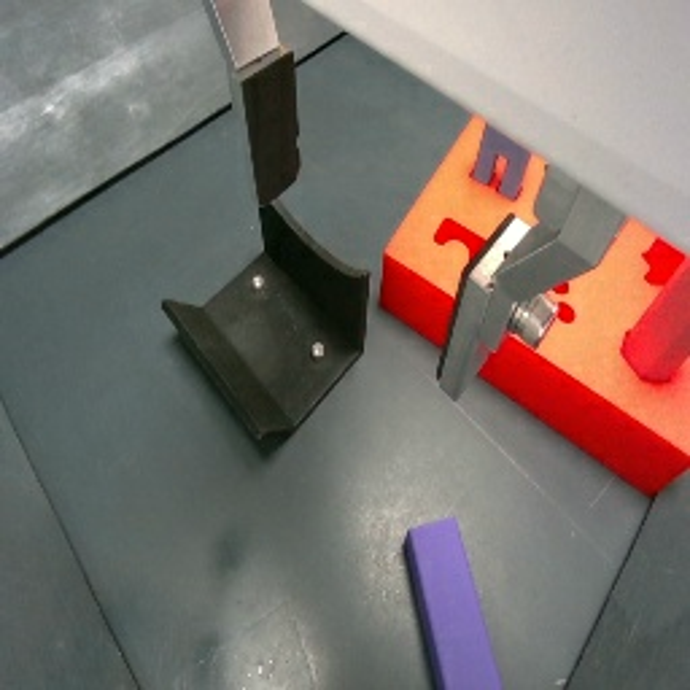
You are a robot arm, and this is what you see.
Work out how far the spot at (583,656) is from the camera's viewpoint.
0.247m.
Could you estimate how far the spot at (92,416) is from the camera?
0.322m.
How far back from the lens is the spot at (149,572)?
0.273m.
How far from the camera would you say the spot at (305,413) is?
0.317m.
